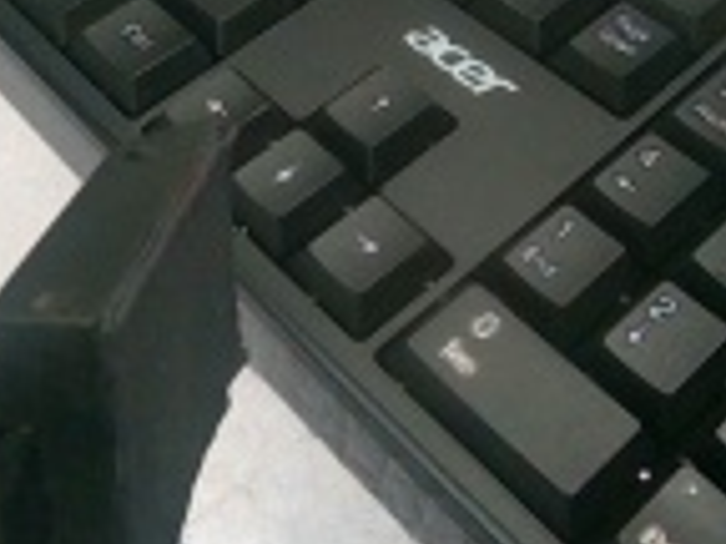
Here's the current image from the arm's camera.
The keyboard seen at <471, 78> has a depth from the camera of 7 in.
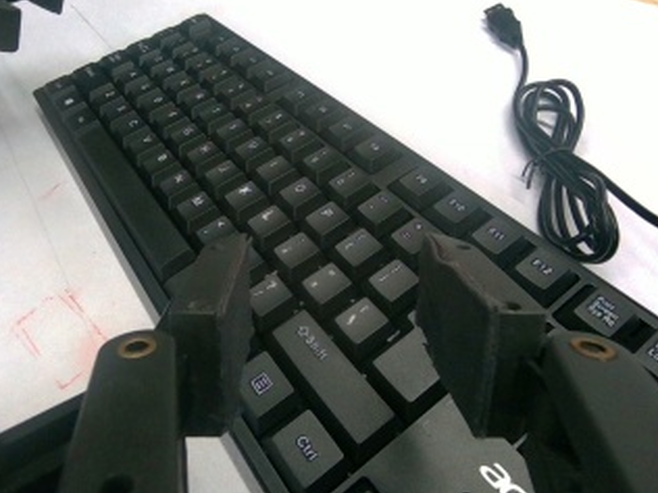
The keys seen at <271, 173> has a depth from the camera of 8 in.
